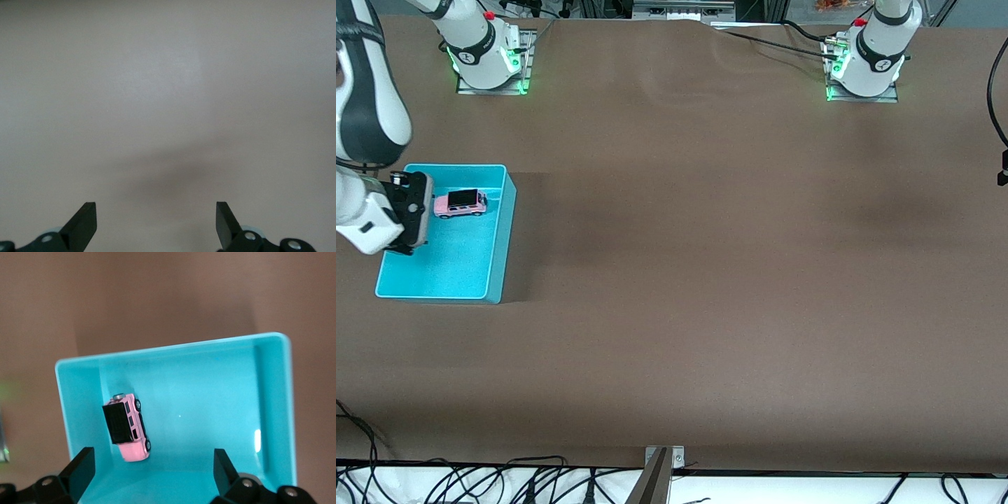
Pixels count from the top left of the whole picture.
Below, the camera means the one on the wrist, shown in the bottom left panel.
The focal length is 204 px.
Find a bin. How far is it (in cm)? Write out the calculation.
Pixel: (275, 409)
Endpoints: (67, 440), (293, 410)
Size in the image = √((293 - 67)² + (440 - 410)²) = 228 px
Actual size ≈ 32.3 cm
Distance = focal length · actual size / size in the image = 204 · 32.3 / 228 = 28.9 cm
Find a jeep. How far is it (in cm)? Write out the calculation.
Pixel: (127, 428)
Endpoints: (118, 393), (135, 460)
Size in the image = √((135 - 118)² + (460 - 393)²) = 69 px
Actual size ≈ 12.6 cm
Distance = focal length · actual size / size in the image = 204 · 12.6 / 69 = 37.3 cm
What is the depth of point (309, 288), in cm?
30.1
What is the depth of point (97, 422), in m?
0.38
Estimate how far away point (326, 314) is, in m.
0.30
